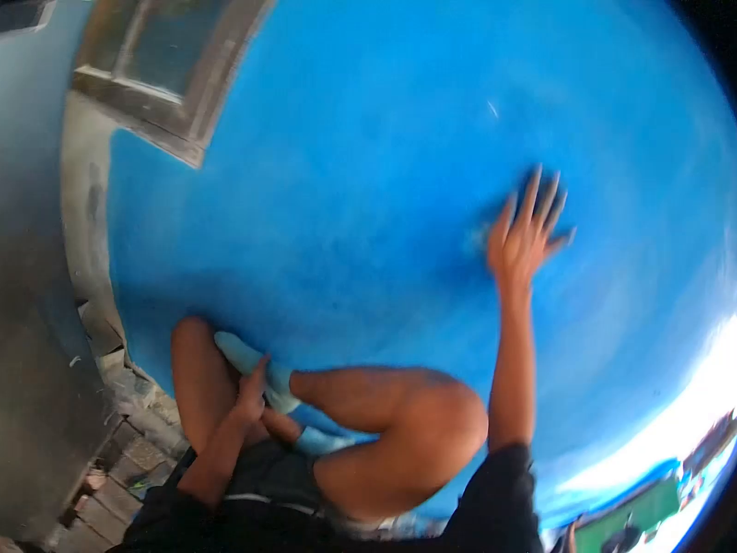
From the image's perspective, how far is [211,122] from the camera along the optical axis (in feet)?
1.254

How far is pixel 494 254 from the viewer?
0.377m

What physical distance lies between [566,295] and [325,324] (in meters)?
0.441

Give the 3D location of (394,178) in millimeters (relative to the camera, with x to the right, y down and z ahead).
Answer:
(39, -138, 384)

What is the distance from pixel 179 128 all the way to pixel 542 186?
61.5cm

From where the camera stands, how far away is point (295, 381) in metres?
0.501

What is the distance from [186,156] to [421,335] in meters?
0.545

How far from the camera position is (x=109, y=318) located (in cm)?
71.2

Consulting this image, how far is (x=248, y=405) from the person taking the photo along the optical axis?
1.480 ft

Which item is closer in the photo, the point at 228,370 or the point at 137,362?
the point at 228,370

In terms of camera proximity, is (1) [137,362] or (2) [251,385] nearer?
(2) [251,385]

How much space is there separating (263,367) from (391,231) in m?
0.355

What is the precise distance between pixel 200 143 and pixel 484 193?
47.5 centimetres

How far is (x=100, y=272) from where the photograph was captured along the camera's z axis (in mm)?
625

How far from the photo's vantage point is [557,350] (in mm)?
442

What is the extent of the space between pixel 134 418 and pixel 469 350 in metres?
1.113

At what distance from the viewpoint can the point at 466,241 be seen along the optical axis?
39.9 centimetres

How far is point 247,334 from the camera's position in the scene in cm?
57.4

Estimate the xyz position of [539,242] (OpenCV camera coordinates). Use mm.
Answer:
(252, -49, 358)

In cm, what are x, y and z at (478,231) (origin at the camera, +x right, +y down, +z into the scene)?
(16.2, -6.4, 38.7)
